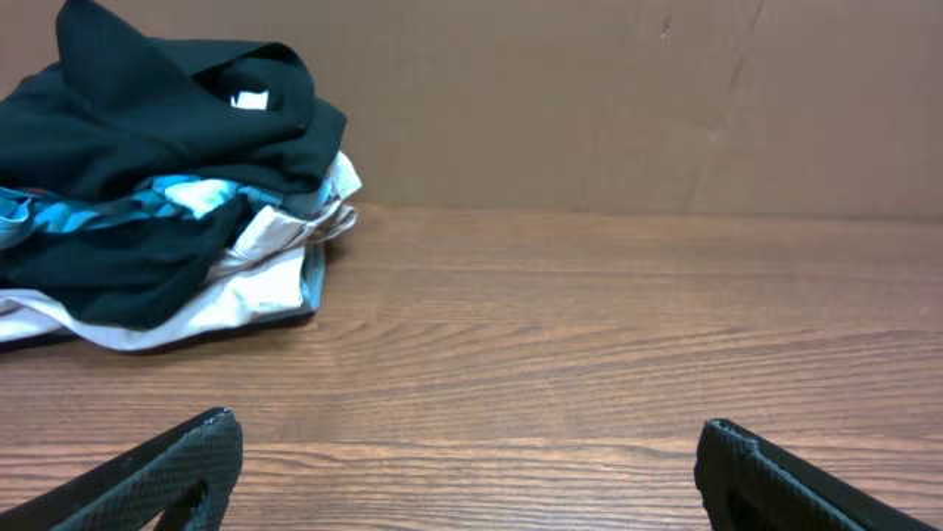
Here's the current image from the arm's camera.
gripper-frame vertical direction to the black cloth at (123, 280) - down
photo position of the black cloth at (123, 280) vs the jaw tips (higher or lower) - higher
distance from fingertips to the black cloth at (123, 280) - 30.9 cm
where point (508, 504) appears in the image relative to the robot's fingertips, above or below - below
